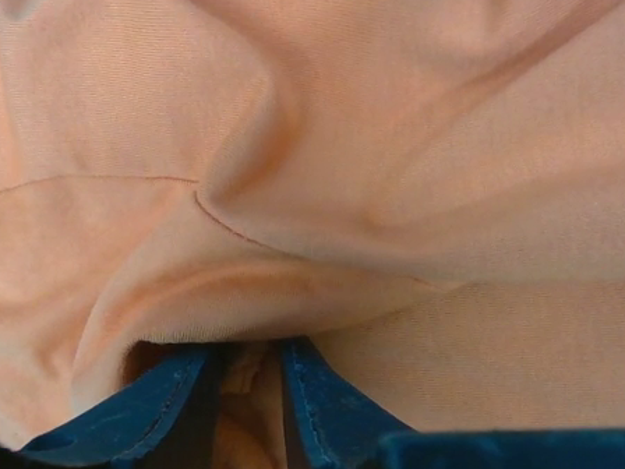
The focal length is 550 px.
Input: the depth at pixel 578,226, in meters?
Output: About 0.106 m.
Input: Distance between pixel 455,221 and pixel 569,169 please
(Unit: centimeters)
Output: About 2.3 cm.
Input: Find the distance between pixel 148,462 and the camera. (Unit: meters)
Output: About 0.067 m.
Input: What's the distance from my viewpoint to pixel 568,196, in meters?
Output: About 0.107 m.
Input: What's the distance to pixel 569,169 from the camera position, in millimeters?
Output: About 108 mm.
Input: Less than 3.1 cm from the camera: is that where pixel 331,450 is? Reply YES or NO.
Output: NO.
